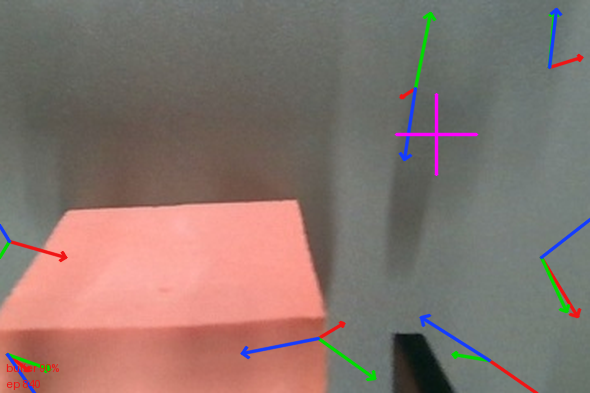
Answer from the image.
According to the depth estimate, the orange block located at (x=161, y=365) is 109 mm from the camera.
